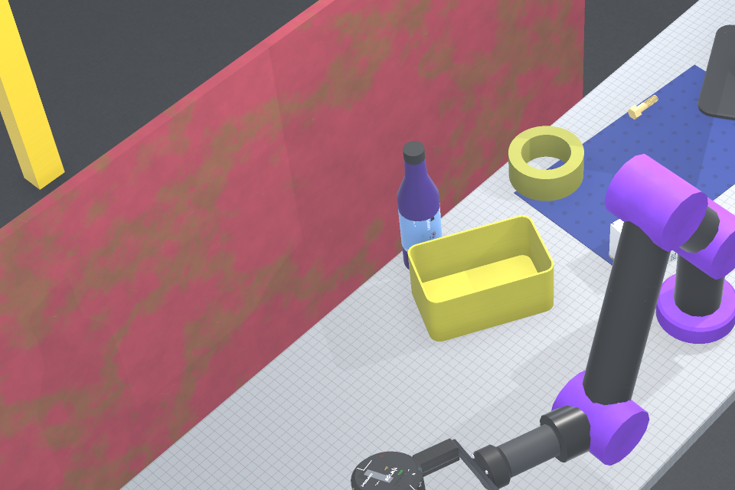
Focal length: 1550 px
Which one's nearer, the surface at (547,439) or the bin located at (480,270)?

the surface at (547,439)

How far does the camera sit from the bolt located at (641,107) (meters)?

2.46 metres

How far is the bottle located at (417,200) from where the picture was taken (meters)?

2.18 metres

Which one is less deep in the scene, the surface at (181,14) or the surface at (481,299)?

the surface at (481,299)

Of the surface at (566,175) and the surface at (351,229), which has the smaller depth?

the surface at (566,175)

